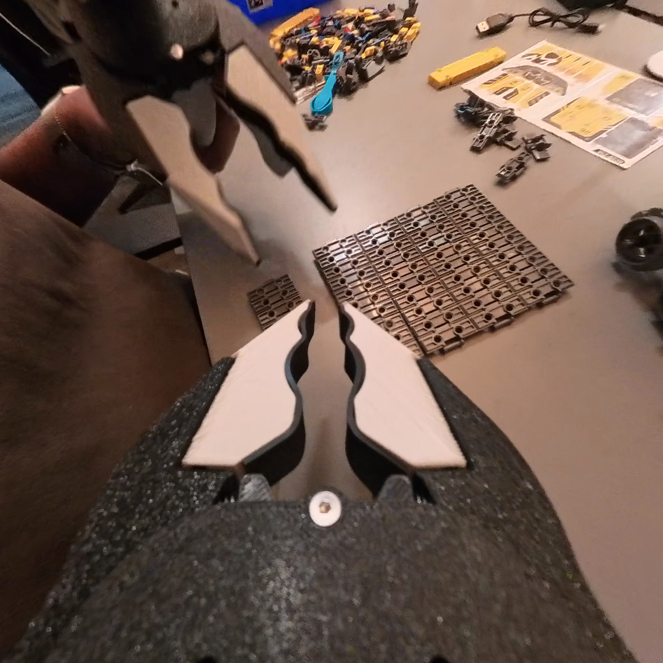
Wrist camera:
Of the point at 537,128 and the point at 56,561, the one farther from the camera is the point at 537,128.
In terms of distance to the camera, between the point at 132,86 and the point at 96,366 the larger belongs to the point at 96,366.
Of the point at 159,124 and the point at 500,365, the shallower in depth is the point at 159,124.
